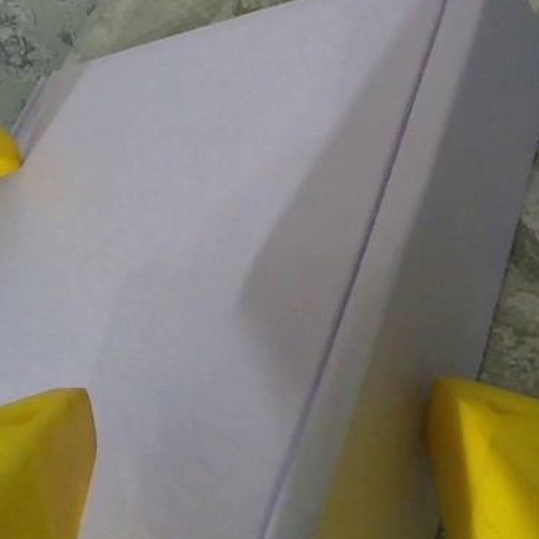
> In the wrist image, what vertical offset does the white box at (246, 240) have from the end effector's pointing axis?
0.017 meters up
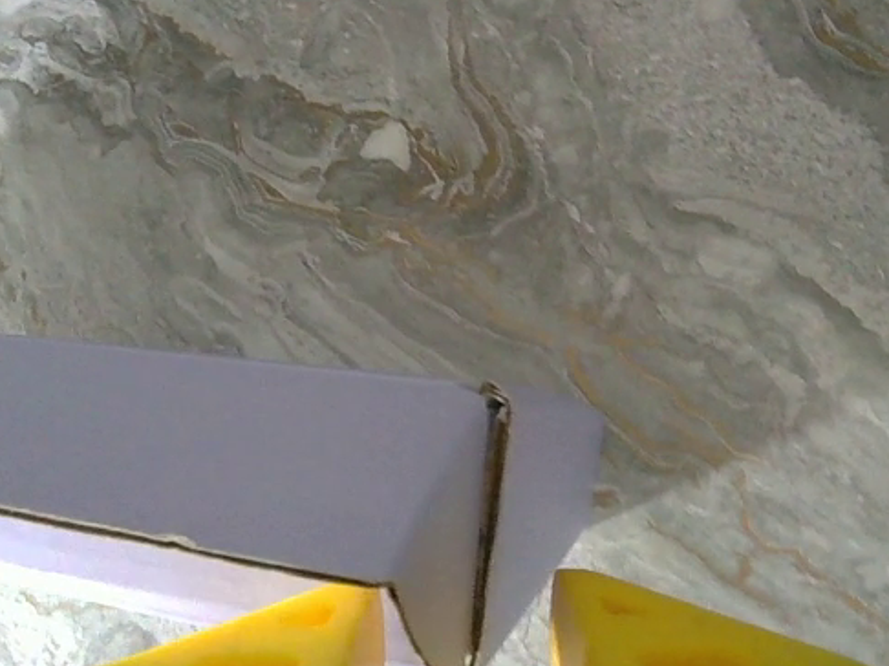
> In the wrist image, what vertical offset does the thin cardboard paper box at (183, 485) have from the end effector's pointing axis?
0.008 meters up
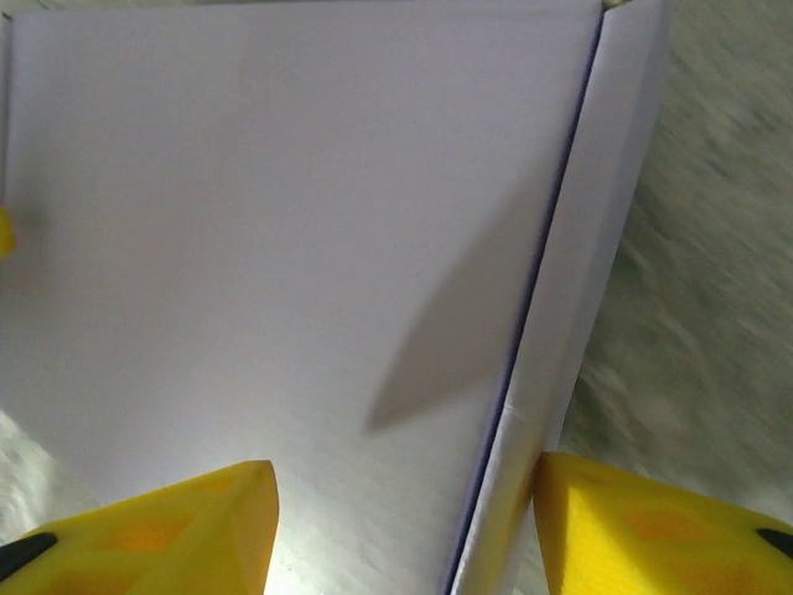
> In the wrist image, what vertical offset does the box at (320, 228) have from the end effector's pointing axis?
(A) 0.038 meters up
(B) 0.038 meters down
(A)
